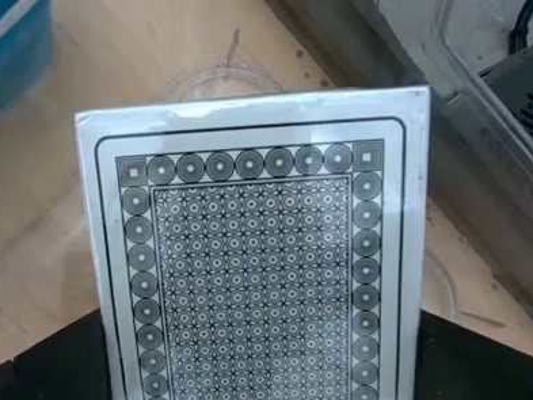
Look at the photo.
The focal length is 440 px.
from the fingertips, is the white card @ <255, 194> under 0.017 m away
No
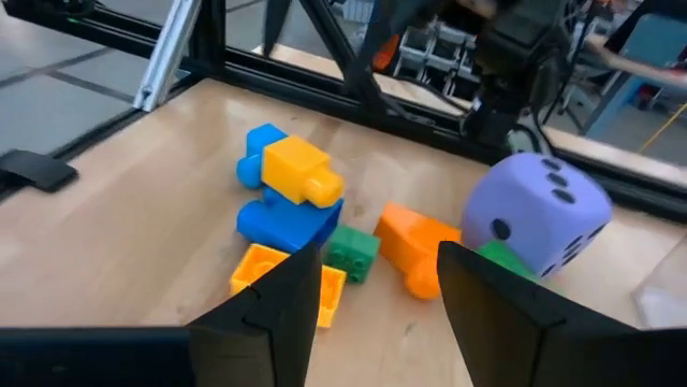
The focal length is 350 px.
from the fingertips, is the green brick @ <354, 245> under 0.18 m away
Yes
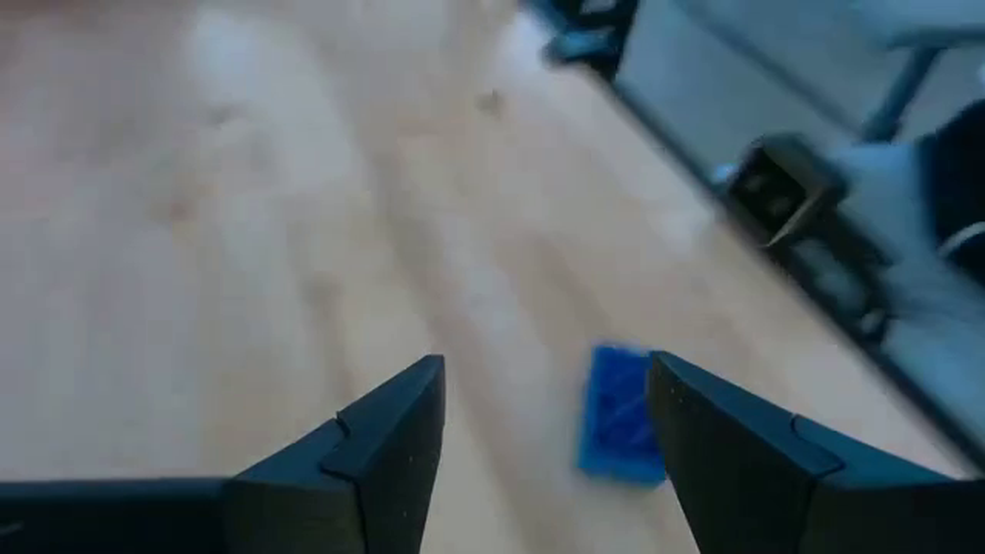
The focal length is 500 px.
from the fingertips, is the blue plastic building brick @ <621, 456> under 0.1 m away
Yes
